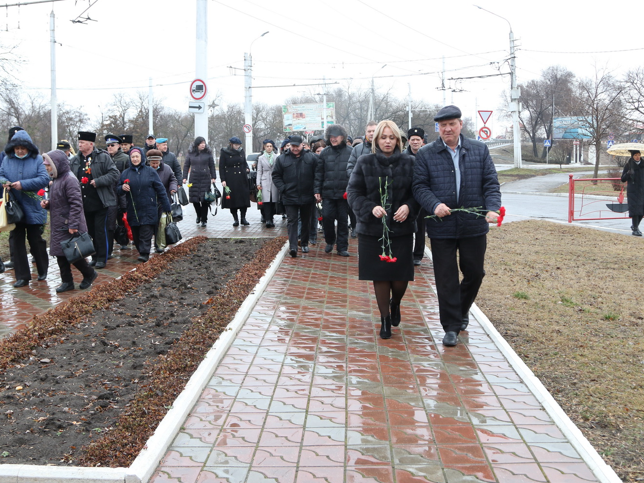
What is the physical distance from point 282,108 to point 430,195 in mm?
61142

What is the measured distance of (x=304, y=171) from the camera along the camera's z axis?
406 inches

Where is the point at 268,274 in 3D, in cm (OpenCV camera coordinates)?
(-70, 43, 851)

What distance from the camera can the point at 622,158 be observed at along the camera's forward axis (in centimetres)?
3991

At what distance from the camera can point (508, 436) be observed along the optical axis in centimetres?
386

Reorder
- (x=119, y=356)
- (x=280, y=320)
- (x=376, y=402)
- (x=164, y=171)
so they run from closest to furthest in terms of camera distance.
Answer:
(x=376, y=402), (x=119, y=356), (x=280, y=320), (x=164, y=171)

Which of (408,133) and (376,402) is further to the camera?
(408,133)

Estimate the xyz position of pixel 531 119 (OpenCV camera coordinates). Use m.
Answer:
(24.02, -13.96, 74.85)

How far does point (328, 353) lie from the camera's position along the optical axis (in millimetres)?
5467

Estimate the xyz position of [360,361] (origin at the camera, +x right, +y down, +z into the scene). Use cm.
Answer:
(31, 97, 524)

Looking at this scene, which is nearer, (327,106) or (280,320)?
(280,320)

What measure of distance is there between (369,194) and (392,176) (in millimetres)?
264

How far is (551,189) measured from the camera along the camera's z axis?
33.0 meters

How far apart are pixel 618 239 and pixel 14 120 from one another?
5438cm

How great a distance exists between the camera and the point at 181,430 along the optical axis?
13.1ft

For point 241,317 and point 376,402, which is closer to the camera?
point 376,402

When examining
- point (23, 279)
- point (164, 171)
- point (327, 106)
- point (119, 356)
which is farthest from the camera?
point (327, 106)

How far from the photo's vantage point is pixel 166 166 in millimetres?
11291

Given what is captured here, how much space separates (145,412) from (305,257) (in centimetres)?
623

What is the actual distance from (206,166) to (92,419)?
1003 cm

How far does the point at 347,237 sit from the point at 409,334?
4.40m

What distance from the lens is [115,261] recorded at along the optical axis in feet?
33.2

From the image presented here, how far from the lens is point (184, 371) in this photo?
16.1 feet
